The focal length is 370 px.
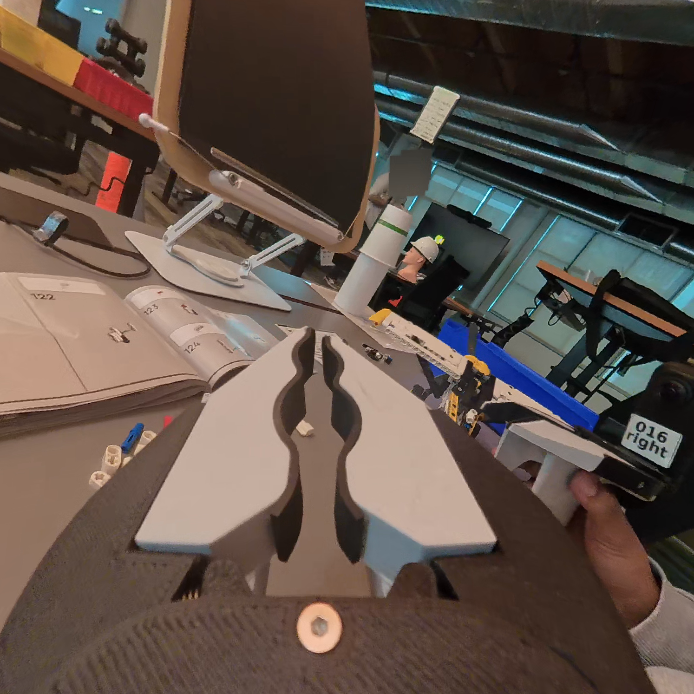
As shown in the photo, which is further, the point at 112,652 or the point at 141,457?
the point at 141,457

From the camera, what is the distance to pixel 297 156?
1.576ft

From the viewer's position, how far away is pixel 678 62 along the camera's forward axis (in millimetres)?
3388

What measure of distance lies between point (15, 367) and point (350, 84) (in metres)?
0.548

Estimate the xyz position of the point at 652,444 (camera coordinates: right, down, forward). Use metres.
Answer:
(0.245, 0.081, 0.315)

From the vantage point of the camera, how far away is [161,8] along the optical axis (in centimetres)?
506.5

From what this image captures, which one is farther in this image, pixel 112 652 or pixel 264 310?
pixel 264 310

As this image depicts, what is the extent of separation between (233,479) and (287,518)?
0.047 ft

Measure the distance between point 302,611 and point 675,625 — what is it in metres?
0.373

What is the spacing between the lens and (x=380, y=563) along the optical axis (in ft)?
0.235

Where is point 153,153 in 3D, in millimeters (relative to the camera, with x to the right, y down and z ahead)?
(-809, -787, 1552)

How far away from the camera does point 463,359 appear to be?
1.552ft

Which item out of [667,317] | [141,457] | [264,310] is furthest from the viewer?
[667,317]

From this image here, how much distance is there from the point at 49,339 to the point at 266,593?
0.193 metres

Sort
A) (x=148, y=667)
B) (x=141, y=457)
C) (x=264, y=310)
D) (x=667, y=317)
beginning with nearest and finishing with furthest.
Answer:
1. (x=148, y=667)
2. (x=141, y=457)
3. (x=264, y=310)
4. (x=667, y=317)

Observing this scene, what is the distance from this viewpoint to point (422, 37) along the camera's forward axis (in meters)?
4.898

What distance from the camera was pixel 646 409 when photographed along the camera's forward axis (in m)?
0.321

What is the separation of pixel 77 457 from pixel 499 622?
20.7 centimetres

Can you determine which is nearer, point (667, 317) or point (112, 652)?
point (112, 652)

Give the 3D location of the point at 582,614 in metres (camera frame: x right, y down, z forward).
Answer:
(0.034, 0.040, 0.055)

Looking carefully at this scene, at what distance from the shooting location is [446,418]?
9.3 cm

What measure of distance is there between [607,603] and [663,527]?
5.494 feet

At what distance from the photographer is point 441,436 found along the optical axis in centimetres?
8.7
